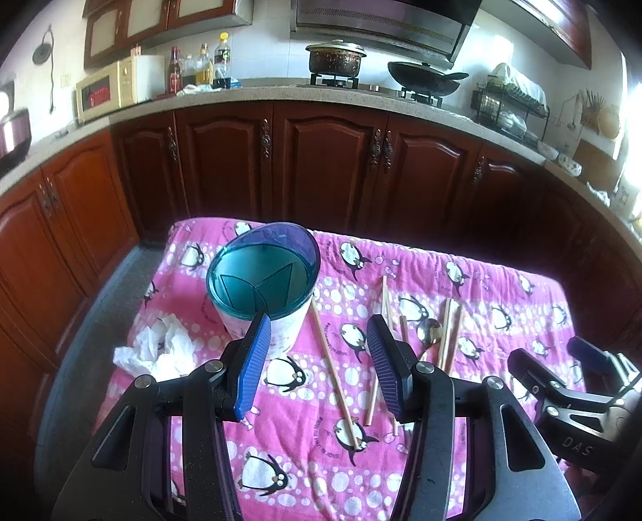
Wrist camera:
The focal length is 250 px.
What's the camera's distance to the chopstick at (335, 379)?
It's about 28.5 centimetres away.
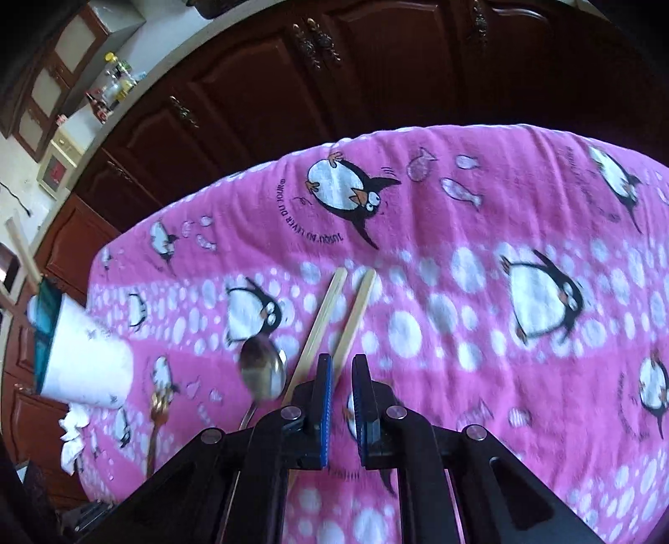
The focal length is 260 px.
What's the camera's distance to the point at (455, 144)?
It's about 11.6 centimetres away.
